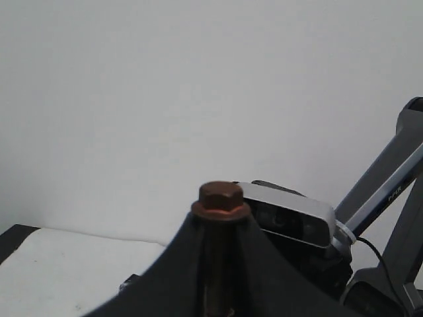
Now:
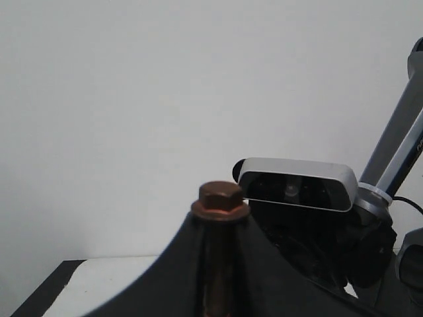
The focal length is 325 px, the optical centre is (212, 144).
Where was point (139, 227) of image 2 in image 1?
[103, 208]
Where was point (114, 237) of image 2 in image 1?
[74, 212]
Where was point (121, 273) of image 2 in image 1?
[75, 249]
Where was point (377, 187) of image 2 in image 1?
[346, 225]
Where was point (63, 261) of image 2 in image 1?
[16, 225]
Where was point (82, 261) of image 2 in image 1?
[36, 228]
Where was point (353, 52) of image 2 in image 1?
[346, 90]
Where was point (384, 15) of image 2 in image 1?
[383, 64]
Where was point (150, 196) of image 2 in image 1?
[121, 180]
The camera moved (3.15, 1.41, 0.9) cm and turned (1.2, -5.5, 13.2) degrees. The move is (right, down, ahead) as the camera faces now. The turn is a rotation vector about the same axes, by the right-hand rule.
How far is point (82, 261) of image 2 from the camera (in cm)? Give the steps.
Match in image 1: (36, 228)
Lens distortion: small
Corrected for the turn = (36, 228) rotated by (-1.2, 5.5, -13.2) degrees = (96, 265)
Disparity in x = 96 − 82 = 14 px
Pixels from centre = 96 − 212 = -116 px
Depth = (focal length × move right − pixels from centre × move ahead) / disparity = (325 × 3.15 − (-116) × 0.9) / 14 = (1023.75 − (-104.4)) / 14 = 1128.15 / 14 = 80.6 cm
